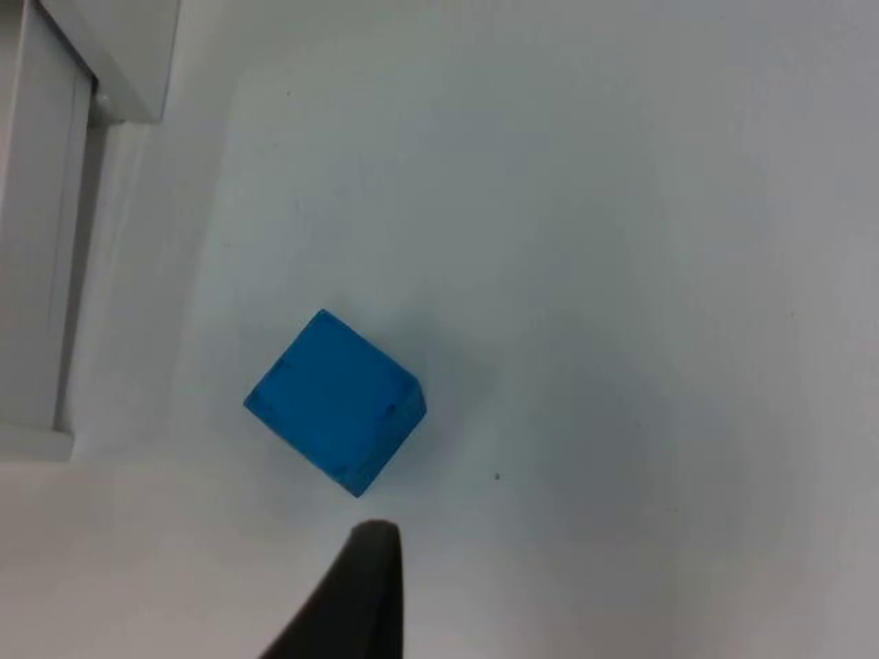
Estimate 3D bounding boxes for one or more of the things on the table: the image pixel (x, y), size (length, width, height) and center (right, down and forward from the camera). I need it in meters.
blue cube: [348, 407]; [0.052, 0.050, 0.055]; [-0.039, 0.035, 0.346] m

